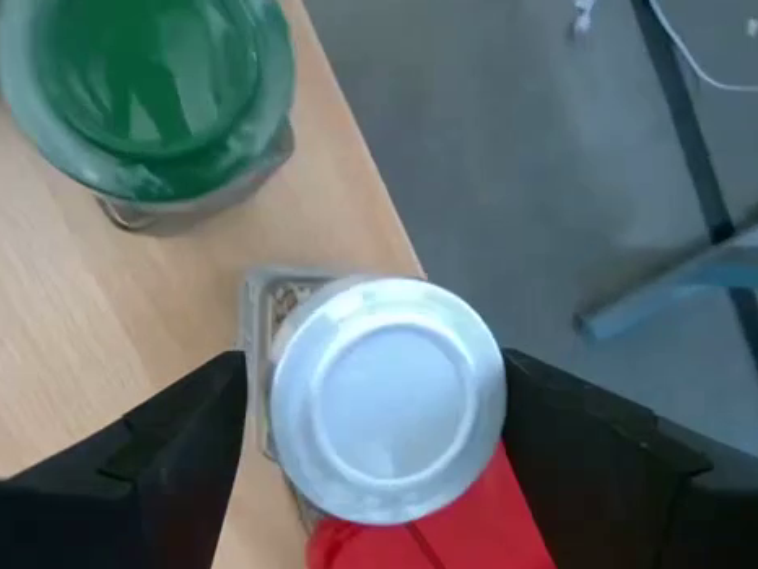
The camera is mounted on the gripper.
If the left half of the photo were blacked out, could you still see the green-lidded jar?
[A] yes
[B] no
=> B
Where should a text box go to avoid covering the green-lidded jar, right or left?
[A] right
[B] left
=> A
